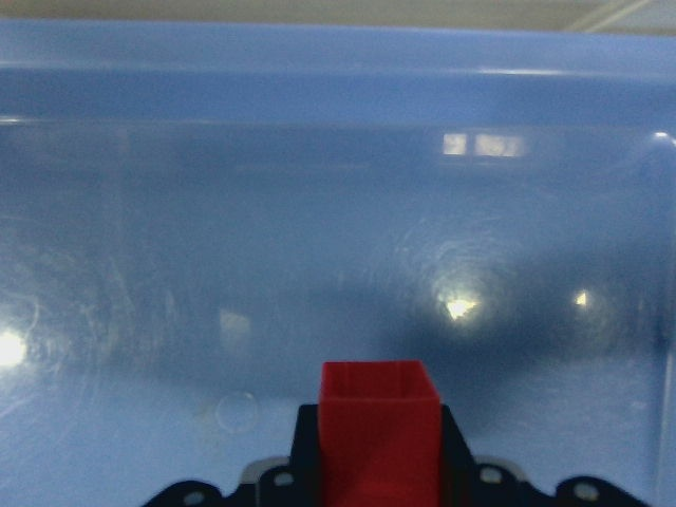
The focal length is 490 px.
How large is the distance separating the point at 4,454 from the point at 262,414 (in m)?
0.097

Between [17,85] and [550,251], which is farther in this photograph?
[550,251]

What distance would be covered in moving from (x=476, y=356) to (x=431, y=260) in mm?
43

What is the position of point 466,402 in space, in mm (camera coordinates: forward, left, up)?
(193, -49, -59)

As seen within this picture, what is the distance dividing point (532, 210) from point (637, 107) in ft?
0.164

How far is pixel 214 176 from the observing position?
0.178m

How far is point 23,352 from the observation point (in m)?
0.178

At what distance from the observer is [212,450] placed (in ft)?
0.617

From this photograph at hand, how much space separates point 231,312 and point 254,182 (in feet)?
0.161

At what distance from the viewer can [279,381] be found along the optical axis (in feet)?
0.613

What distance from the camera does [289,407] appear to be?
188 millimetres

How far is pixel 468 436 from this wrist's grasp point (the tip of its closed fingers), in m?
0.054

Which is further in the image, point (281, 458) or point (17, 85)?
point (17, 85)

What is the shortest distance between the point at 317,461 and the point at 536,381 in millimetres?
110

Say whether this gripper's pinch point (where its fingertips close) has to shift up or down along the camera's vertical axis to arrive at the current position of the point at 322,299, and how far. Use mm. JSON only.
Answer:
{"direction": "up", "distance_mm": 41}

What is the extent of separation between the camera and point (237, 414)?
0.187 m

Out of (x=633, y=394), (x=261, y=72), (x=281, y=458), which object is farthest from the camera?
(x=633, y=394)

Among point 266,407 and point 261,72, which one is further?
point 266,407

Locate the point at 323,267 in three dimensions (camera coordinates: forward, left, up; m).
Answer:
(0.184, 0.007, -0.006)

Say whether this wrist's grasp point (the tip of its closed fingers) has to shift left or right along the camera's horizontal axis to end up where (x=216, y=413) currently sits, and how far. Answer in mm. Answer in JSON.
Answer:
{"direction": "left", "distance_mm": 60}

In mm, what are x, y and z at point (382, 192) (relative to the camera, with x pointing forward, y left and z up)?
(183, -15, 23)

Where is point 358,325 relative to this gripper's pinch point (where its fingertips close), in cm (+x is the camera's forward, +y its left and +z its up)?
(2.7, 0.6, 3.1)

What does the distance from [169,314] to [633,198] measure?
7.21 inches

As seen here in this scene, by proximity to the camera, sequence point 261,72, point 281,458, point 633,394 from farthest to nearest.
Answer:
1. point 633,394
2. point 261,72
3. point 281,458

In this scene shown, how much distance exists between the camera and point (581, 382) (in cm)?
19.6

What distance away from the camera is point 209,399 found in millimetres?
186

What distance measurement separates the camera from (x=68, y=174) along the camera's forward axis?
173mm
